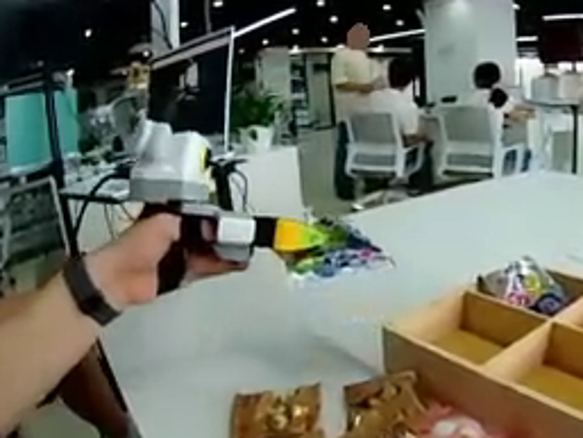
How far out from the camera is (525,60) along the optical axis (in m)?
4.98

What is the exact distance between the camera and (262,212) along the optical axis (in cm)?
228.5

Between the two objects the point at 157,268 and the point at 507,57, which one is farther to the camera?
the point at 507,57

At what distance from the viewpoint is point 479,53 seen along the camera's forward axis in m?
4.88

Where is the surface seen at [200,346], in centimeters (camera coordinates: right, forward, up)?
(-10.2, 49.6, -13.0)

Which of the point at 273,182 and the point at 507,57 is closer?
the point at 273,182

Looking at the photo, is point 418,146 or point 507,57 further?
point 507,57

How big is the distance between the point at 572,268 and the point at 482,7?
5282 millimetres

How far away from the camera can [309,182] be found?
15.990 ft

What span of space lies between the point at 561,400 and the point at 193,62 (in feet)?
2.97

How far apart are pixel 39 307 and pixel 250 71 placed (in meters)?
6.02

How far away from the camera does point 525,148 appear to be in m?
3.21

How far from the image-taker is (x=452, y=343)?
0.40m

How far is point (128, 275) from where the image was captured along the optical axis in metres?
0.42

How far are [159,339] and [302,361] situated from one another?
0.19 m

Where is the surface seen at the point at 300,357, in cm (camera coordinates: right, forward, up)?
(0.6, 44.1, -13.0)

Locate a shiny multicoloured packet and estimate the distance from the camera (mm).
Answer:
(522, 280), 409 mm

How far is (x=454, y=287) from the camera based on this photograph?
0.54 m
